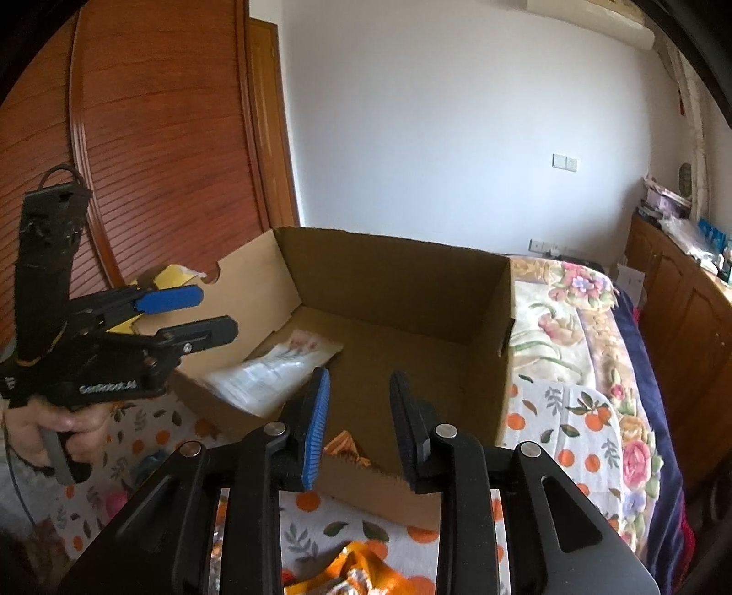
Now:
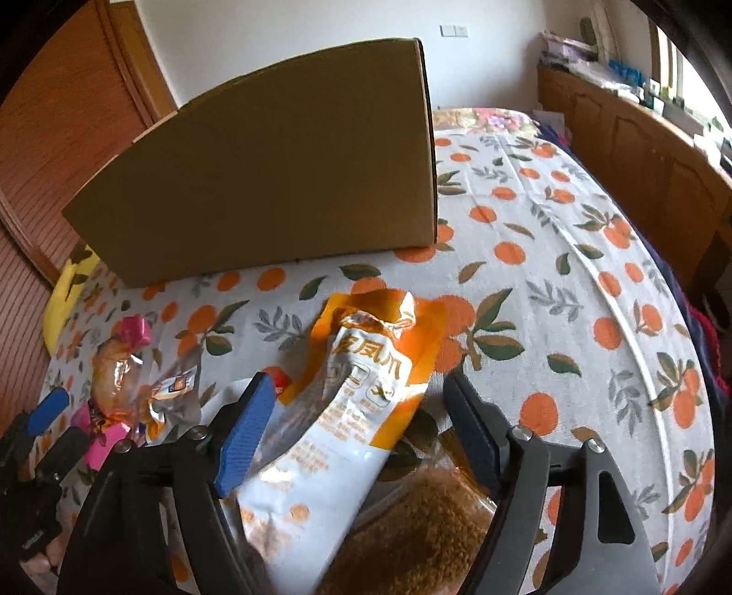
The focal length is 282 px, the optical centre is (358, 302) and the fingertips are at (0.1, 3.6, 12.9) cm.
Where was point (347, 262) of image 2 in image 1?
[368, 519]
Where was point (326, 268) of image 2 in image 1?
[352, 517]
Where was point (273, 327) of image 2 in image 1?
[297, 542]
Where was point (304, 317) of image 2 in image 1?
[321, 548]
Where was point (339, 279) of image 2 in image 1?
[357, 531]
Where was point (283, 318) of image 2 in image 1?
[306, 541]
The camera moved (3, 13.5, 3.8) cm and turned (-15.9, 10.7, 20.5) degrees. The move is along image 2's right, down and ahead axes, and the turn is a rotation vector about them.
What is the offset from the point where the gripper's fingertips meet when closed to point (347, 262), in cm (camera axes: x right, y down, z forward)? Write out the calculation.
Same point in image 1: (368, 519)
Lens distortion: too large to triangulate
Depth ≈ 17.8 cm
Right of the camera = (x − centre x) × depth ÷ focal length = (347 − 358) × 17.8 ÷ 282 = -0.7 cm
Down from the camera = (y − centre y) × depth ÷ focal length = (262 − 302) × 17.8 ÷ 282 = -2.5 cm
Offset = (right, down, depth) − fingertips = (-0.7, -2.5, 17.8) − (0.1, 3.6, 12.9) = (-0.8, -6.1, 4.9) cm
Is that point where the fingertips would close? no
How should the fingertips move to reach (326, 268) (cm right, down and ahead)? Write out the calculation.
Same point in image 1: (352, 517)
Lens distortion: too large to triangulate
Depth ≈ 17.8 cm
Right of the camera = (x − centre x) × depth ÷ focal length = (326 − 358) × 17.8 ÷ 282 = -2.0 cm
Down from the camera = (y − centre y) × depth ÷ focal length = (268 − 302) × 17.8 ÷ 282 = -2.1 cm
Offset = (right, down, depth) − fingertips = (-2.0, -2.1, 17.8) − (0.1, 3.6, 12.9) = (-2.1, -5.7, 4.9) cm
Is that point where the fingertips would close? no
